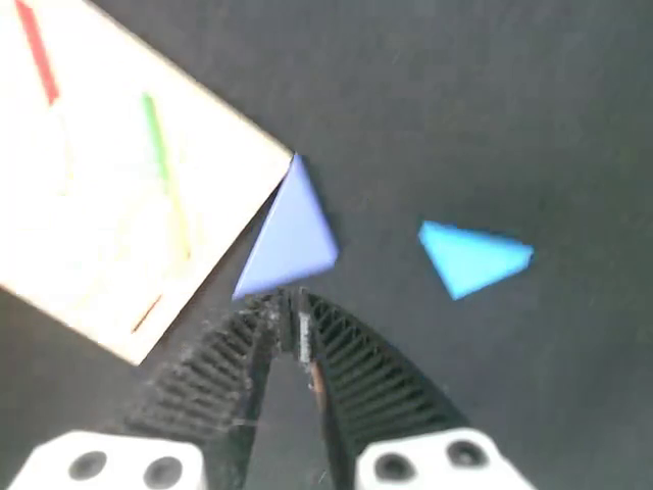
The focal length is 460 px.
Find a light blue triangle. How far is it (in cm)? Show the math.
Position in the image: (471, 257)
Edge pixels: (464, 296), (478, 231)
Size in the image = √((478 - 464)² + (296 - 231)²) = 66 px
Actual size ≈ 3.1 cm
Depth = focal length · actual size / size in the image = 460 · 3.1 / 66 = 21.6 cm
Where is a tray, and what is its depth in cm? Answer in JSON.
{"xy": [193, 267], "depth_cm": 20.6}
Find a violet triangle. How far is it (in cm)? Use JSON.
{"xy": [292, 239], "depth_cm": 20.2}
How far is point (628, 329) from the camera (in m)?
0.223
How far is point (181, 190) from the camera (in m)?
0.195
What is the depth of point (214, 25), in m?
0.173
